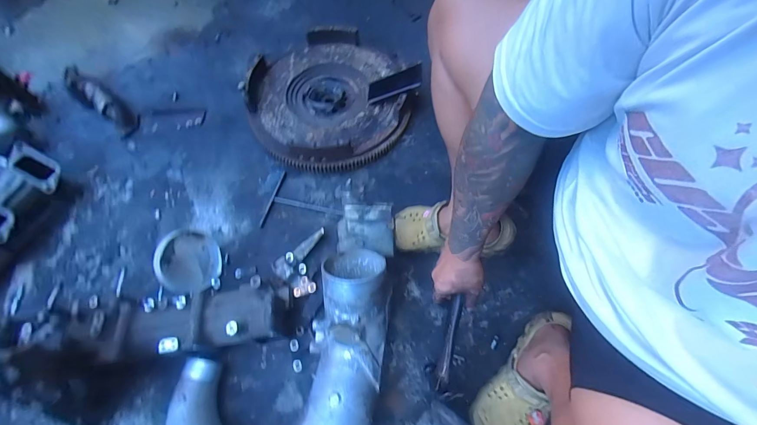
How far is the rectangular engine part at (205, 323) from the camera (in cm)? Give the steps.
Endpoints: (98, 343), (289, 314)
True size ≈ 43.4 cm
Apparent size = sqrt((289 - 98)^2 + (343 - 314)^2) = 193 px
Focal length ≈ 330 px
Distance from the camera = focal length * true size / apparent size = 330 * 43.4 / 193 = 74.2 cm
